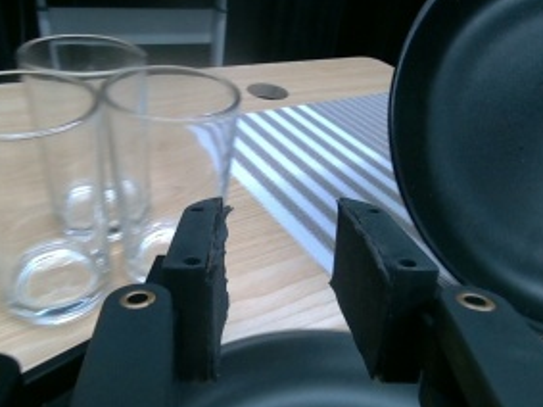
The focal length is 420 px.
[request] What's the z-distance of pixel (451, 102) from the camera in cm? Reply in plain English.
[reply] Estimated at 25.0 centimeters.
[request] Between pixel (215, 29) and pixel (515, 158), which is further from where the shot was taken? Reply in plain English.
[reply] Pixel (215, 29) is more distant.
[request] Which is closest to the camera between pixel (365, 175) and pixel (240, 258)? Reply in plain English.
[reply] Pixel (240, 258), I think.
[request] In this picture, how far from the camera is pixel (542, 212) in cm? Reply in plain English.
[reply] Pixel (542, 212) sits about 24.6 centimeters away.
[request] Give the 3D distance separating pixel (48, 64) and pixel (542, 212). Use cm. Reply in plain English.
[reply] Just about 27.8 centimeters.
